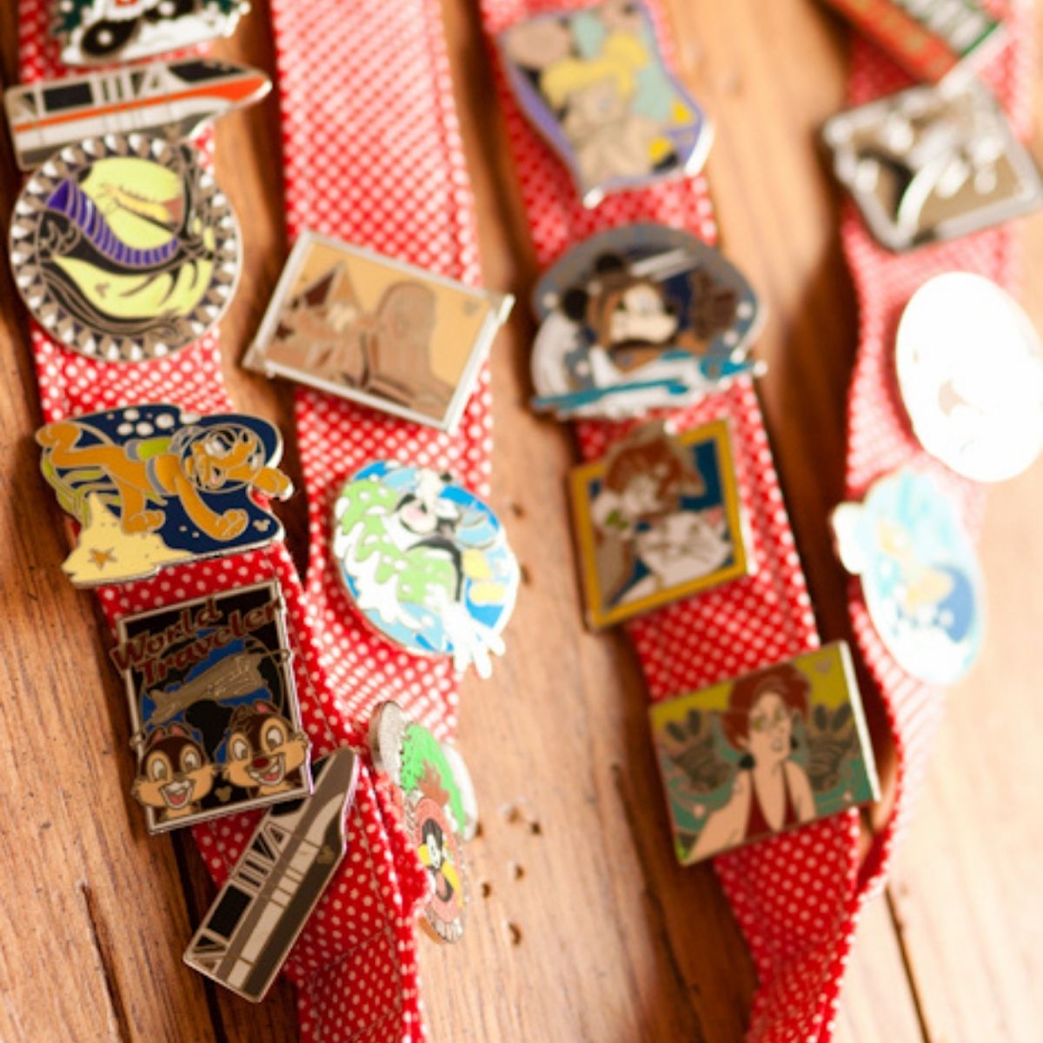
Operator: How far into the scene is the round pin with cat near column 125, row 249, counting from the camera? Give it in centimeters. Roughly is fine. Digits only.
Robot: 27
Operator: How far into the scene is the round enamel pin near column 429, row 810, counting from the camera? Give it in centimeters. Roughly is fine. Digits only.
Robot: 26
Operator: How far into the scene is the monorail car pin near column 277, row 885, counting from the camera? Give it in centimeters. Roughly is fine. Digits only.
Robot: 25
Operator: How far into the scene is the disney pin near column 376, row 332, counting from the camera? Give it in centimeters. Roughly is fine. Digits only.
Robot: 28
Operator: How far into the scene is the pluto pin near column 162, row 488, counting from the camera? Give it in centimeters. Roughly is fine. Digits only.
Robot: 26
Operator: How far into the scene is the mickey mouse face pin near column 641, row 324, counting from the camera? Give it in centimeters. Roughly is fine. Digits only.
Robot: 30
